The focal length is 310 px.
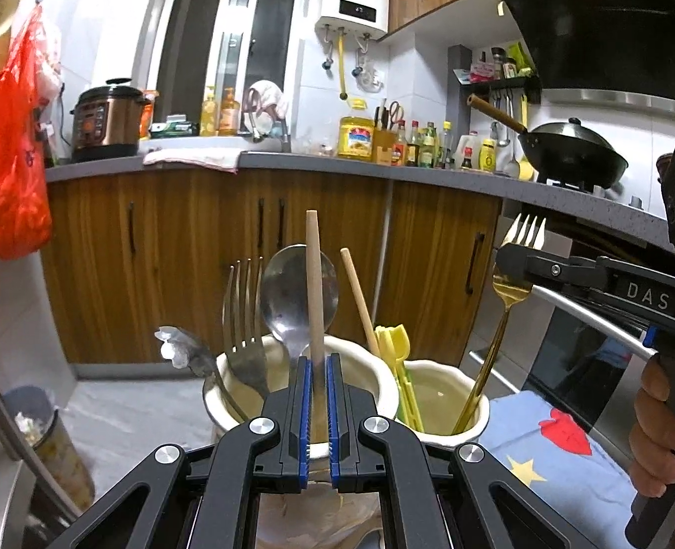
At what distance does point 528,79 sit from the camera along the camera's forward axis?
83.6cm

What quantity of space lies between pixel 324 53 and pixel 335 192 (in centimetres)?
90.9

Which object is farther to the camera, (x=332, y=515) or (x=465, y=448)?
(x=332, y=515)

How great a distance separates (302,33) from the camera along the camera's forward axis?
3.955 ft

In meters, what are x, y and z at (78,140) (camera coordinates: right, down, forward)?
(-0.822, -0.451, 0.655)

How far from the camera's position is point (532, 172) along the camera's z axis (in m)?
0.985

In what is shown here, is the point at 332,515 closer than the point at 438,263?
Yes

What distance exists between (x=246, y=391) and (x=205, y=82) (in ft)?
5.395

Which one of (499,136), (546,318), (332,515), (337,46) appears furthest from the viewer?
(337,46)

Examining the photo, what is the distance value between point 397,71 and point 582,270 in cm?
161.5

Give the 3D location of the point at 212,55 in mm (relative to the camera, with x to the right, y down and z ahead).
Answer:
(-626, -1153, 1201)

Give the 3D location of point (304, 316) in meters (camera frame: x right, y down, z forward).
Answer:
(-0.016, 0.020, 0.144)

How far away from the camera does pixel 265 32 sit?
126.8 centimetres

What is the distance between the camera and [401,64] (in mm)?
1275

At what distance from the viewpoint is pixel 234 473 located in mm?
57

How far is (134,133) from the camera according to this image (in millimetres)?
822

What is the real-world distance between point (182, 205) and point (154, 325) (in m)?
0.410

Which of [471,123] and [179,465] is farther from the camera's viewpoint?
[471,123]

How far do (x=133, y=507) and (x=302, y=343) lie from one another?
0.105 m

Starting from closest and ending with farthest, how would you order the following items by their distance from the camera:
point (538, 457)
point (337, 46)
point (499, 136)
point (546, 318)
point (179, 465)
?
point (179, 465)
point (538, 457)
point (546, 318)
point (499, 136)
point (337, 46)

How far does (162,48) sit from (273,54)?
612mm

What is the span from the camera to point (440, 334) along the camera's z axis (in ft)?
2.655

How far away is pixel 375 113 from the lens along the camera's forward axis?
133.1 cm
